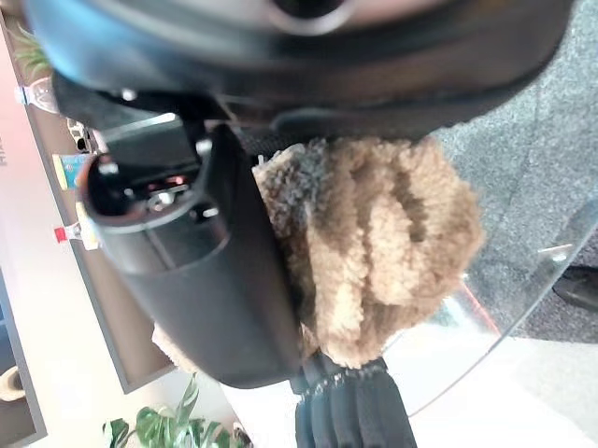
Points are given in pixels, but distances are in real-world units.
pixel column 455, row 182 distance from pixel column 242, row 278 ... 6.2cm
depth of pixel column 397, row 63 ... 4.8cm
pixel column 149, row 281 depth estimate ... 6.1cm
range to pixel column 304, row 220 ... 7.5cm
